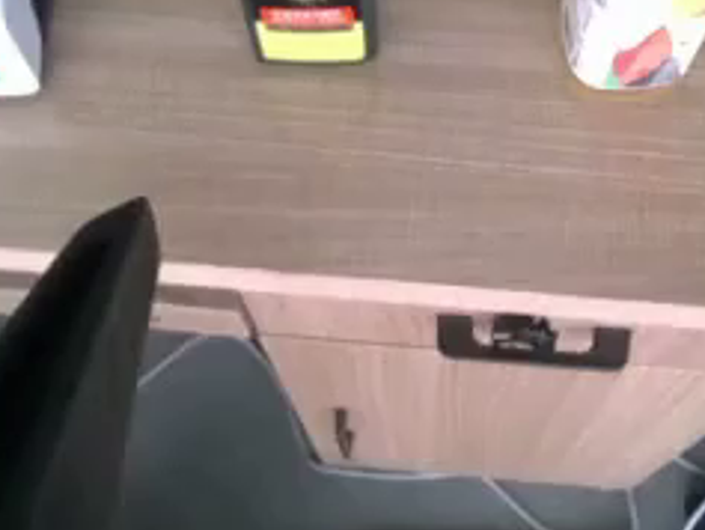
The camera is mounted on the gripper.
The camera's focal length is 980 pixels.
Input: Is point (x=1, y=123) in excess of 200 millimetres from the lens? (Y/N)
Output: Y.
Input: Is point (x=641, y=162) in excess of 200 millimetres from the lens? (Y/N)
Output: Y.
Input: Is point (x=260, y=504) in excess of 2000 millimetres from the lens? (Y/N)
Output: N.
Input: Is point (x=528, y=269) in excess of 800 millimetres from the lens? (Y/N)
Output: N.
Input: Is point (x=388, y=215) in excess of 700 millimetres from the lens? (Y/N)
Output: N.
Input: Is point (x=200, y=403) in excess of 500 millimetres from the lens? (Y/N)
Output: Y.
